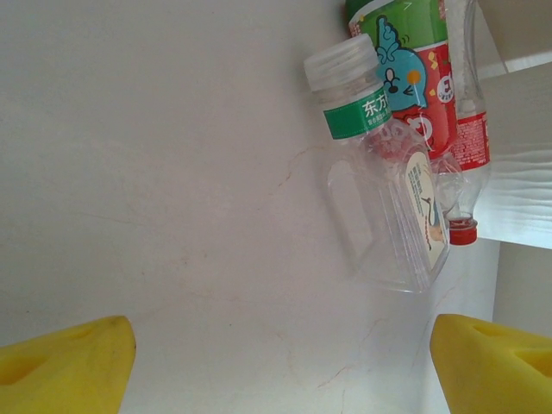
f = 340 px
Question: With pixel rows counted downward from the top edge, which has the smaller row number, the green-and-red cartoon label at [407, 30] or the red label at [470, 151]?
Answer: the green-and-red cartoon label

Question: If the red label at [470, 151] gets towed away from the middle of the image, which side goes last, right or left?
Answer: left

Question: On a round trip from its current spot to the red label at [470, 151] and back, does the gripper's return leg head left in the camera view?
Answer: yes

